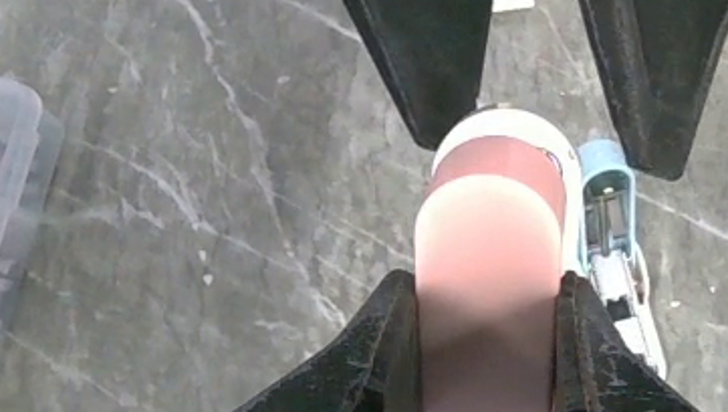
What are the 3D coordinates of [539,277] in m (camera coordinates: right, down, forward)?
(0.026, 0.010, 0.125)

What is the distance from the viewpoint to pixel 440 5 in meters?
0.186

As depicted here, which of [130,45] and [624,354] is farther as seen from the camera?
[130,45]

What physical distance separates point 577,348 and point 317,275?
0.282 meters

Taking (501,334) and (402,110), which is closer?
(501,334)

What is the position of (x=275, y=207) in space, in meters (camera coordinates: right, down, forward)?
(-0.036, 0.000, 0.391)

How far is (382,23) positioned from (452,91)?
2.4 cm

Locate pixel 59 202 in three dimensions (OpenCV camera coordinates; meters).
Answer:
(-0.128, -0.002, 0.406)

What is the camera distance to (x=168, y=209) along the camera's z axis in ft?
1.307

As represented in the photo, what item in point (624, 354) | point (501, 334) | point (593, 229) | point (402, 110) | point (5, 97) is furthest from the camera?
point (5, 97)

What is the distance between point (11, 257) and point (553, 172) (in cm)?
32.1

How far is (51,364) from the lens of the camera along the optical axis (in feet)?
1.278

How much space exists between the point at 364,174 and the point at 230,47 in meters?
0.086

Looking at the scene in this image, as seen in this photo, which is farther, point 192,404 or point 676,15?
point 192,404

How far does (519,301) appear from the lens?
0.127 m

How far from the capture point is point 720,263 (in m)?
0.357

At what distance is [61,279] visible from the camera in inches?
15.65

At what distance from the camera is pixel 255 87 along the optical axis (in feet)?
1.331

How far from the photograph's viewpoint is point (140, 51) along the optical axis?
0.417m

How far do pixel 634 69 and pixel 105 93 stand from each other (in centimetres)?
32.1

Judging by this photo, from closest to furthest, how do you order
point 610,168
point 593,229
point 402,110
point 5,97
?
1. point 402,110
2. point 610,168
3. point 593,229
4. point 5,97

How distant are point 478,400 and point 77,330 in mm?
290

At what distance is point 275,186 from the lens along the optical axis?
39.4cm
